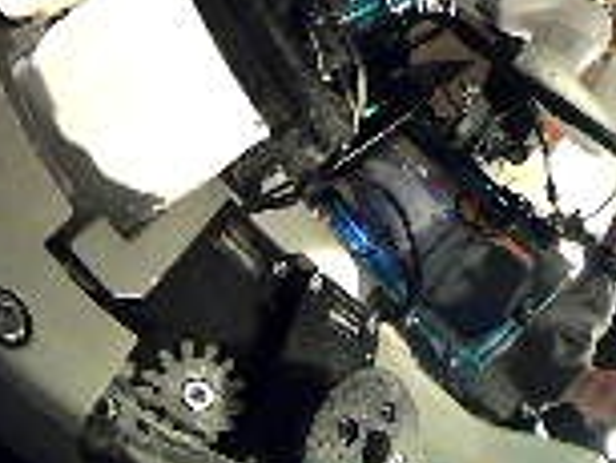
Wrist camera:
### The surface at (428, 299) — depth?
roughly 75.5 cm

### The surface at (436, 307) — depth?
roughly 74.3 cm

### The surface at (440, 239) — depth?
roughly 74.8 cm

